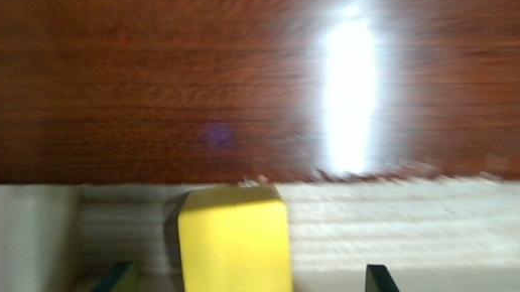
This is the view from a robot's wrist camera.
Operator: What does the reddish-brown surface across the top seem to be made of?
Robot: Dark polished wood
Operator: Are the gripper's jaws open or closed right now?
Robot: Open
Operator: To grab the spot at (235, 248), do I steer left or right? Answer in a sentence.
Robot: Relative to my fingers, the spot at (235, 248) is on my left.
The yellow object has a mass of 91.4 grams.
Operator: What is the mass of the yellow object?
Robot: The yellow object has a mass of 91.4 grams.
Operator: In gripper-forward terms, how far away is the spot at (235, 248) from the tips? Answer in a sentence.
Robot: The along-axis distance from the fingertips to the spot at (235, 248) works out to 0.8 in.
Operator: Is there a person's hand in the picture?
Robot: No
